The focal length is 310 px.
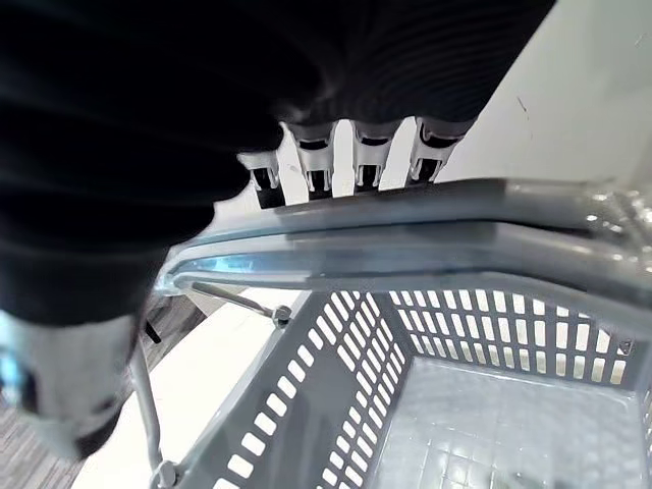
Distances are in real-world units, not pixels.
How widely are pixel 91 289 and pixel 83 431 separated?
0.166ft

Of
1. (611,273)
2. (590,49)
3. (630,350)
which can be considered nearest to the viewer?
(611,273)

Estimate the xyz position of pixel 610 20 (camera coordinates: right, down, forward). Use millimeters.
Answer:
(349, -280, 354)

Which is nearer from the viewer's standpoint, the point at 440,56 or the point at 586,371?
the point at 440,56

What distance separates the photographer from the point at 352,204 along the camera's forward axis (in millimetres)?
79

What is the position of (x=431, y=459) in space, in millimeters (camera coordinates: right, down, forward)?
(104, 188, 283)

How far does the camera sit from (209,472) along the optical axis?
0.574ft

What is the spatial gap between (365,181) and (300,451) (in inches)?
7.90

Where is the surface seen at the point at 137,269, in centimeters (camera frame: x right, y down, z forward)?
(-3.7, 0.3, 6.3)

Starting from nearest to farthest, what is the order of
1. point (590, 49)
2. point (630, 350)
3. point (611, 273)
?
point (611, 273), point (630, 350), point (590, 49)

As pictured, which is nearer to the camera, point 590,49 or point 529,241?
point 529,241

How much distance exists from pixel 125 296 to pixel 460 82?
0.279 ft

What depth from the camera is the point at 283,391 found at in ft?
0.72

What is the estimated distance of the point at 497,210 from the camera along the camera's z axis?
63mm

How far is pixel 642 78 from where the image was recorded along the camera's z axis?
1.244 ft

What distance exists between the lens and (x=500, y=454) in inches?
10.32

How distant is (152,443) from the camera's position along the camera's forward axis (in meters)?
0.16

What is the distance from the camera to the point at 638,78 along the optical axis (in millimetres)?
381

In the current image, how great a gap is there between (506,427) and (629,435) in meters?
0.09

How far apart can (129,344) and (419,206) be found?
7.5cm

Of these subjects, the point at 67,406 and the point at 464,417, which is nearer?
the point at 67,406

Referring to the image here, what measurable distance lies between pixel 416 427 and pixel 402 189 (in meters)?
0.31

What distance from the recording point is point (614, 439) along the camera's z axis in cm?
23.8
